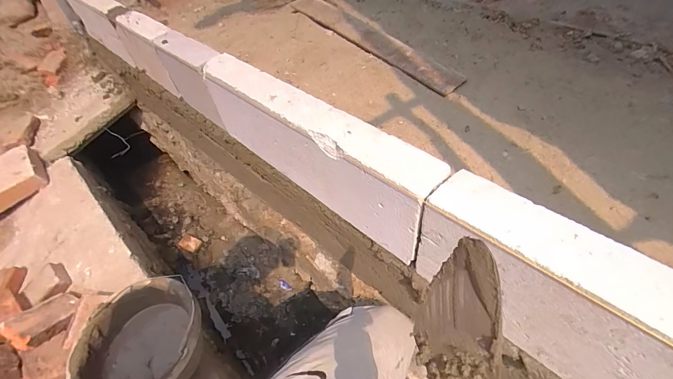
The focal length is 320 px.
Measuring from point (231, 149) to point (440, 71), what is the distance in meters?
0.670

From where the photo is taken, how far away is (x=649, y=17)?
1.230m

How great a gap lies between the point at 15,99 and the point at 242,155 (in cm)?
177.9

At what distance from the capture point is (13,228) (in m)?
1.253

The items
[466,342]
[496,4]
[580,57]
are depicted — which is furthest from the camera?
[496,4]

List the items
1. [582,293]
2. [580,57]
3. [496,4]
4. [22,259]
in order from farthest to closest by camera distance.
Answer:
1. [496,4]
2. [22,259]
3. [580,57]
4. [582,293]

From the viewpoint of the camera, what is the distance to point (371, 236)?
59.4 centimetres

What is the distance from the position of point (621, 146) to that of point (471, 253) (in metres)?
0.736

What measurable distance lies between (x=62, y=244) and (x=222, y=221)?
2.034ft

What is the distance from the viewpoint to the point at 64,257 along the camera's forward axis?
1.052 metres

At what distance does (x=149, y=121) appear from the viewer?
5.291ft

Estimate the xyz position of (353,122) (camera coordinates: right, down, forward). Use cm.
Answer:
(2.9, -11.0, 52.6)

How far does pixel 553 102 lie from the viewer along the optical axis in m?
0.842

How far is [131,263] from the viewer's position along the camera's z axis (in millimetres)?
964

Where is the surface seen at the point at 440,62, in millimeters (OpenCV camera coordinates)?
(332, -403, 1012)

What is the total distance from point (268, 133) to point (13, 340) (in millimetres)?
833

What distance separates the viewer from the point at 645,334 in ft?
0.953

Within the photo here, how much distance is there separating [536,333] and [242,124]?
70.0 cm

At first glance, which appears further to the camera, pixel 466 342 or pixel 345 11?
pixel 345 11

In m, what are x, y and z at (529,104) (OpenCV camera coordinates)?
(0.508, -0.224, 0.839)

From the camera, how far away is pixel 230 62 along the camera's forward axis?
0.739m

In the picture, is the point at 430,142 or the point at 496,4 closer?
the point at 430,142

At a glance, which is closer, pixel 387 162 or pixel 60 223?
pixel 387 162
